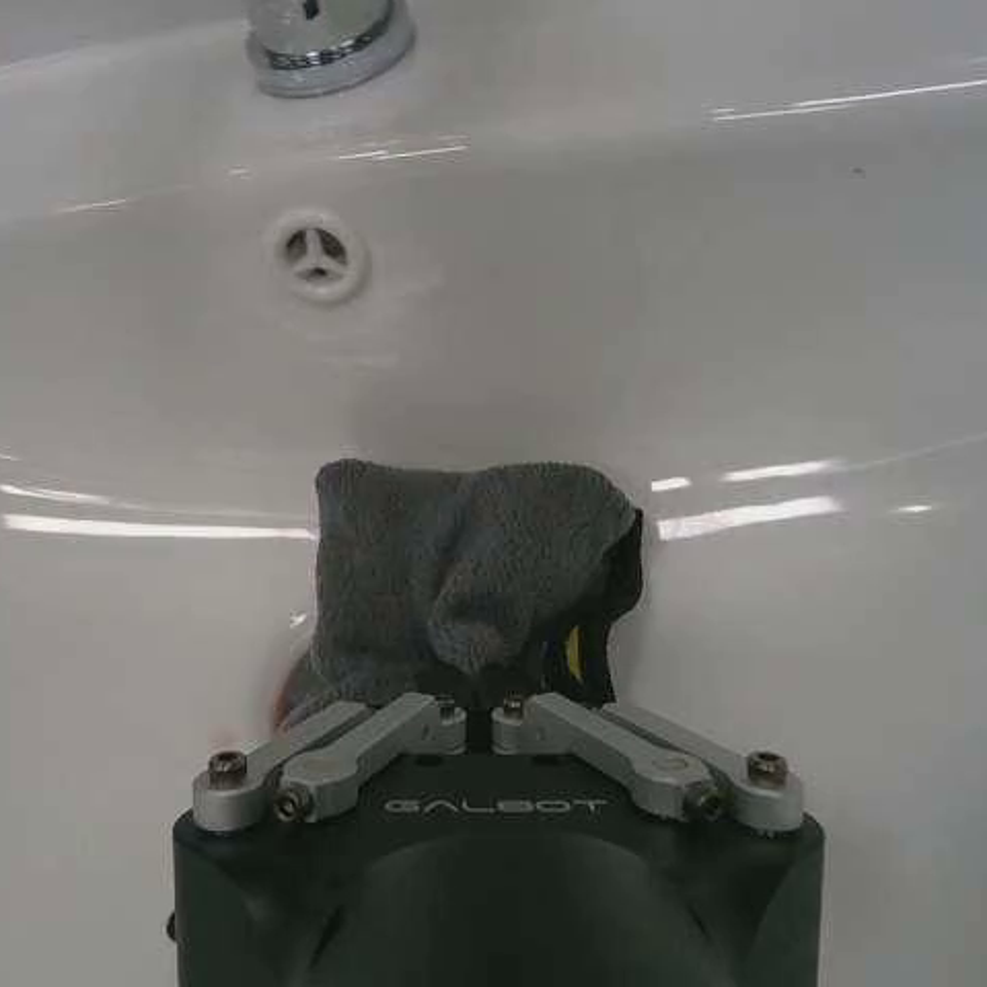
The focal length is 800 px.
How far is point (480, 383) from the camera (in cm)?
23.3
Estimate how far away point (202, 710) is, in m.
0.259
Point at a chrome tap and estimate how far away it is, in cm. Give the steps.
Position in the image: (325, 42)
Opposite edges: (247, 49), (408, 49)
Apparent span = 408 - 247 = 161 px
True span ≈ 4.6 cm
Distance from the camera = focal length · true span / apparent span = 800 · 4.6 / 161 = 22.9 cm
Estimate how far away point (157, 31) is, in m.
0.266
